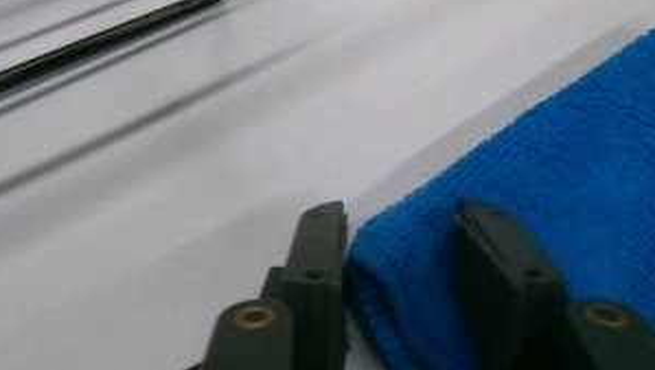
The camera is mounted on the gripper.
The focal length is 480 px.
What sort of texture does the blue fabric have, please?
Fuzzy, like terry cloth

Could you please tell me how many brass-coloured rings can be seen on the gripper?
Two rings

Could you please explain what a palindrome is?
A palindrome is a word or phrase that reads the same forwards and backwards, such as "level".

From this vantage point, how far off is the folded blue cloth seen at (640, 202)?
102 mm

From the viewpoint of this shot, is the bare white worktop seen at (158, 224) under 57 mm away?
no

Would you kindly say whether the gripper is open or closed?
The gripper is open, with a gap between its fingers.

